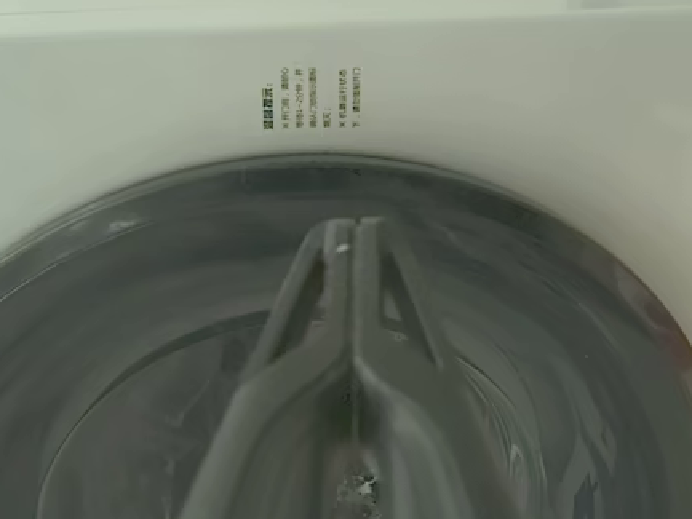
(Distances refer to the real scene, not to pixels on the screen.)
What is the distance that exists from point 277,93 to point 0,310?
17.3 centimetres

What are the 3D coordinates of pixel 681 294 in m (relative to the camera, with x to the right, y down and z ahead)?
(0.189, 0.020, 0.437)

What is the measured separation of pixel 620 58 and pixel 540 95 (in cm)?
4.4

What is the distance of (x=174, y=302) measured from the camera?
412 millimetres

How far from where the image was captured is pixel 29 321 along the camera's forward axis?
0.399 metres

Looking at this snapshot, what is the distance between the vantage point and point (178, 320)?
41.9cm

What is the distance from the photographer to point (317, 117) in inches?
15.01

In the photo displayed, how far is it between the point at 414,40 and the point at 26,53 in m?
0.178

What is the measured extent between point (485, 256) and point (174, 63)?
180mm

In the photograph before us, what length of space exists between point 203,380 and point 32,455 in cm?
10.0

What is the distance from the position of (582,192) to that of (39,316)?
11.13 inches

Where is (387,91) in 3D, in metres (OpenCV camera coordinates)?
(0.020, -0.082, 0.379)

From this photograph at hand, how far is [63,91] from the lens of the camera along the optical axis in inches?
14.52

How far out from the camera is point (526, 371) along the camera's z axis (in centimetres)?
44.3

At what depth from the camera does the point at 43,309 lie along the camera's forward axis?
397mm

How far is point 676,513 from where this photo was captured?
47.0cm

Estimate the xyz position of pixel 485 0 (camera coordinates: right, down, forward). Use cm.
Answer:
(7.2, -13.7, 40.6)

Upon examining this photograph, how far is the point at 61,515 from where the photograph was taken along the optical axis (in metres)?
0.471
